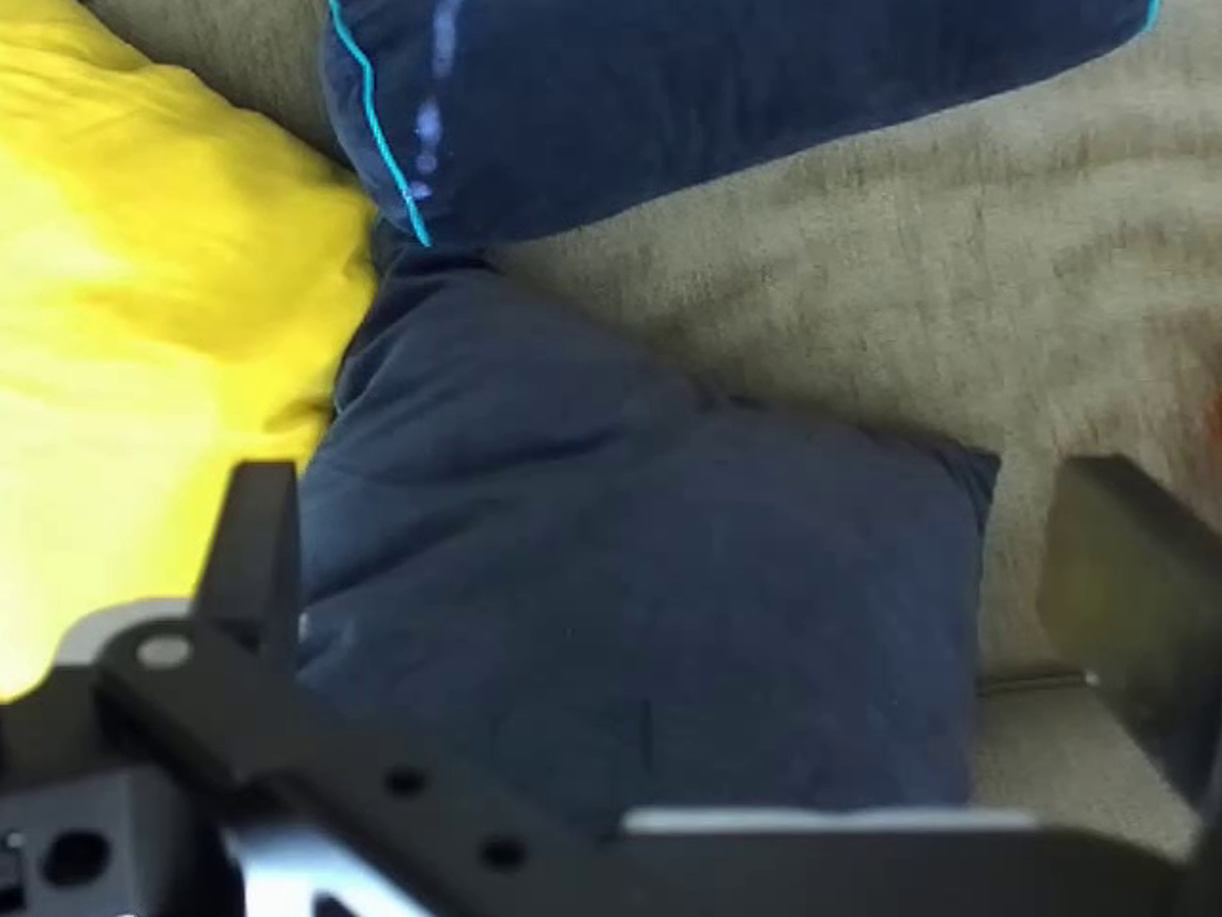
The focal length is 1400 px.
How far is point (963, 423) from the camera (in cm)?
86.0
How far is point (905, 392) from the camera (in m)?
0.859
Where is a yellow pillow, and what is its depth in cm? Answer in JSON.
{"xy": [107, 297], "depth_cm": 73.6}
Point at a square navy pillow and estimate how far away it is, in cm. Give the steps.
Location: (642, 568)
Endpoints: (311, 459), (970, 713)
Span in the image = √((970 − 311)² + (713 − 459)²) = 706 px
Physical span ≈ 36.0 cm
Distance = focal length × physical span / span in the image = 1400 × 36.0 / 706 = 71.4 cm
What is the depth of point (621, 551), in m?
0.676
